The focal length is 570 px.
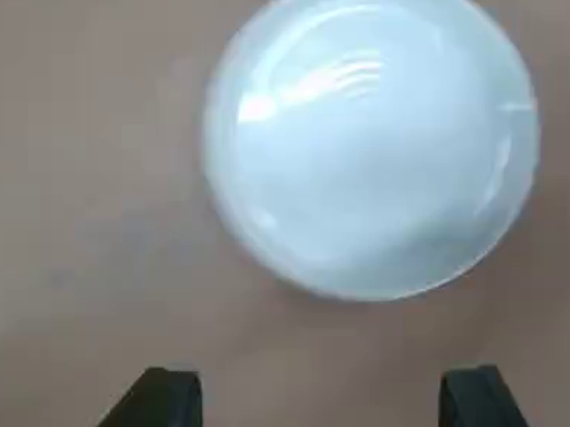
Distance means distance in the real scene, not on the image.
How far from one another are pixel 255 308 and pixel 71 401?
0.136 metres

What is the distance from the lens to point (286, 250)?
0.342m

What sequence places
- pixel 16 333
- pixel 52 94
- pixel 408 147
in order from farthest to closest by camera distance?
pixel 16 333 → pixel 52 94 → pixel 408 147

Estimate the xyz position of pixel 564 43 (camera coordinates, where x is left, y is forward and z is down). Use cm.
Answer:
(-16.1, 30.5, -9.8)

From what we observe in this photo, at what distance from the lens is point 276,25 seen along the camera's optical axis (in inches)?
12.66

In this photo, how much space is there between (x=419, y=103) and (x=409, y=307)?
12.4 centimetres

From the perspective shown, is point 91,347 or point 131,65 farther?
point 91,347

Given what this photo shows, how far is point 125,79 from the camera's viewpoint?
34.6 centimetres

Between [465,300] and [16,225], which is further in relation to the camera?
[16,225]

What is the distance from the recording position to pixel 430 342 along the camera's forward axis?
0.346m

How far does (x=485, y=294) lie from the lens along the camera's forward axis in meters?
0.336

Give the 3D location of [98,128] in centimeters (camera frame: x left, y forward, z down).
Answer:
(10.9, 35.3, -5.1)

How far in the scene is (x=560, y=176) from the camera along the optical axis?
0.318 m

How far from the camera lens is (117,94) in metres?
0.348

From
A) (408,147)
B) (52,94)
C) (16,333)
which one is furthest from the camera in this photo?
(16,333)

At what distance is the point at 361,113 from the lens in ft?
1.072

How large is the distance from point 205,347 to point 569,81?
10.75 inches

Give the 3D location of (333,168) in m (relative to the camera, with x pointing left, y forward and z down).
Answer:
(-0.029, 0.335, -0.027)

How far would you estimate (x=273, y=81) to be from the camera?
0.330 metres

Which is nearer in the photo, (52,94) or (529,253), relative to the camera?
(529,253)

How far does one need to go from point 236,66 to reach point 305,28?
4.5cm

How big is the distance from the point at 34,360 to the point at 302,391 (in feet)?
0.564

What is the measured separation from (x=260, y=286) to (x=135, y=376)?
0.330 feet
